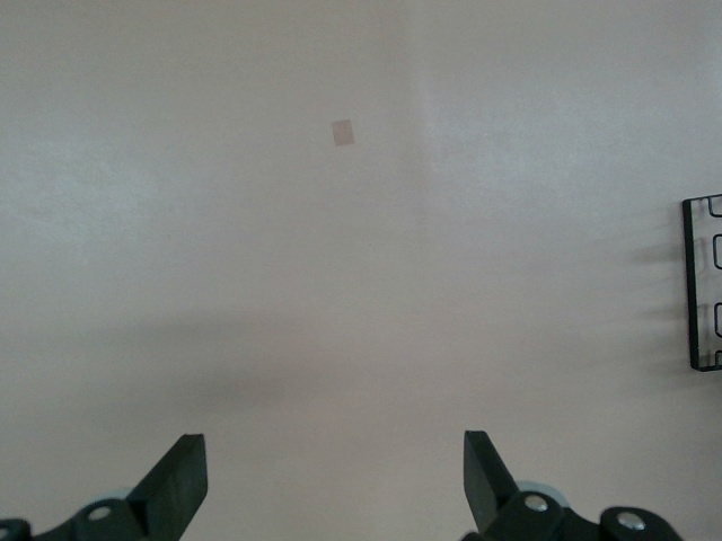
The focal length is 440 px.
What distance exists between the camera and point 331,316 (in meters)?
0.56

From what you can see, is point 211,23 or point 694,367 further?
point 694,367

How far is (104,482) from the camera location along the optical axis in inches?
22.81

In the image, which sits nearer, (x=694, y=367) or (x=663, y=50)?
(x=663, y=50)

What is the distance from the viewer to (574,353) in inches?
22.48

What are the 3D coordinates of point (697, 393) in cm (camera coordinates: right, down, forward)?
(44.5, 15.9, 57.9)

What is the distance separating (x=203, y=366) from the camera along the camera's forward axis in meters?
0.56

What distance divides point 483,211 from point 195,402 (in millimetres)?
446

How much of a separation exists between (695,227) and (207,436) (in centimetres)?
69.0

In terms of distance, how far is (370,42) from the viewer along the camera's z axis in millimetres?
525

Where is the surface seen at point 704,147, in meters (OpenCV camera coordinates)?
(0.428, -0.162, 0.545)

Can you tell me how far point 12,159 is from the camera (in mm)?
534

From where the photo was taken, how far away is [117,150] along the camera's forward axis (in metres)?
0.54

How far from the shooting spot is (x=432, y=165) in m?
0.54

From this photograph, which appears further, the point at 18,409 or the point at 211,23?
the point at 18,409

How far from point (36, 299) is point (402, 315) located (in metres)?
0.47

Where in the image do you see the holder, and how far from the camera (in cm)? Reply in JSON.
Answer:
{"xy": [690, 283], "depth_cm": 56.2}

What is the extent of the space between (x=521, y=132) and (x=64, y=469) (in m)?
0.74
